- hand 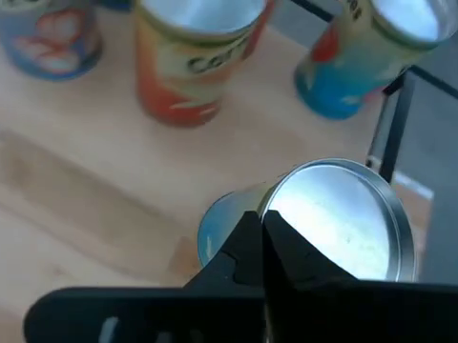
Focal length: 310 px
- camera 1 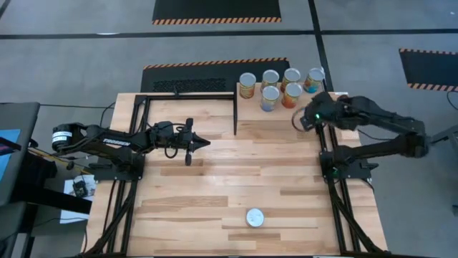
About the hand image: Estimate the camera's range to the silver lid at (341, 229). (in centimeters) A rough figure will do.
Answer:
Approx. 14 cm
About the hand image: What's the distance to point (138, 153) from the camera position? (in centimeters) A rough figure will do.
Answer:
Approx. 38 cm
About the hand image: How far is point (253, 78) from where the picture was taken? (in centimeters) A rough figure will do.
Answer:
Approx. 47 cm
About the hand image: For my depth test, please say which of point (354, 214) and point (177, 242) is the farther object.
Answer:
Point (177, 242)
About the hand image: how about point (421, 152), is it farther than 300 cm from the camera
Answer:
No
